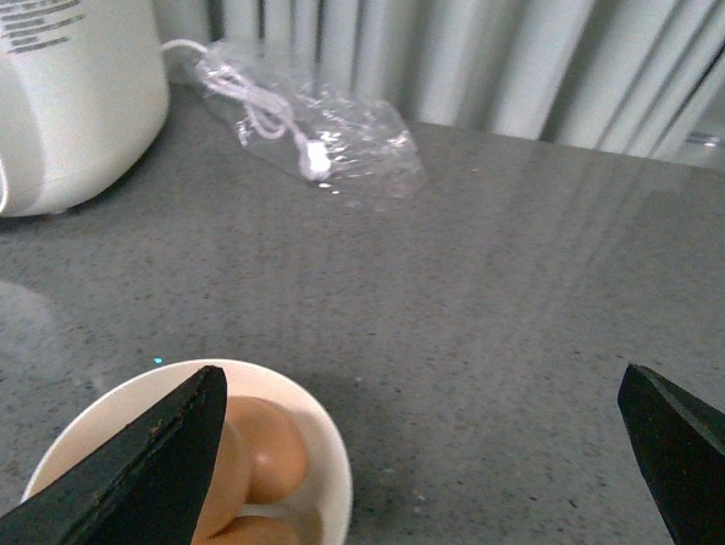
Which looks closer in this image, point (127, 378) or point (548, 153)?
point (127, 378)

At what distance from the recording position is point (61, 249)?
0.327 metres

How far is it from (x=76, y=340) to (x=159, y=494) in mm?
241

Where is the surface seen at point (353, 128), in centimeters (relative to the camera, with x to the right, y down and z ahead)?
(-0.8, -12.2, 41.4)

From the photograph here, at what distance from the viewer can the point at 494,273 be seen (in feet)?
1.221

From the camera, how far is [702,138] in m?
0.564

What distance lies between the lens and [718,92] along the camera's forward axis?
1.727 ft

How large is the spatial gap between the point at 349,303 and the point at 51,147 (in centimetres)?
20.6

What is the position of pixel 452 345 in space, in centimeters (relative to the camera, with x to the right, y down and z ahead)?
(5.8, 4.7, 31.4)

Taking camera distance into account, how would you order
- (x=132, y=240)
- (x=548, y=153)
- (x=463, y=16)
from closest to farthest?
1. (x=132, y=240)
2. (x=463, y=16)
3. (x=548, y=153)

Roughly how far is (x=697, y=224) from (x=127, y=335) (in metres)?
0.507

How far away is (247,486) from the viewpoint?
0.175 m

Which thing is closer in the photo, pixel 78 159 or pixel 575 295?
pixel 78 159

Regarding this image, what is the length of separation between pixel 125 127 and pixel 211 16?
225mm

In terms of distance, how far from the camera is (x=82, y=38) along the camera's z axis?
0.282m

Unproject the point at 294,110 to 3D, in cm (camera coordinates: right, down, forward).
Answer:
(-6.1, -14.5, 43.6)

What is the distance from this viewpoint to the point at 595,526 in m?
0.240

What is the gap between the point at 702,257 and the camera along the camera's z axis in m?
0.427

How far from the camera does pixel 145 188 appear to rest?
0.387m

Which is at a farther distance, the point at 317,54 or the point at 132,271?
the point at 317,54

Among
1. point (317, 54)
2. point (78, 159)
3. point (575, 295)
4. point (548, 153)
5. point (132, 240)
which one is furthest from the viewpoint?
point (548, 153)

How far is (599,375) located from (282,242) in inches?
9.36

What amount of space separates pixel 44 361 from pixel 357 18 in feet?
1.285
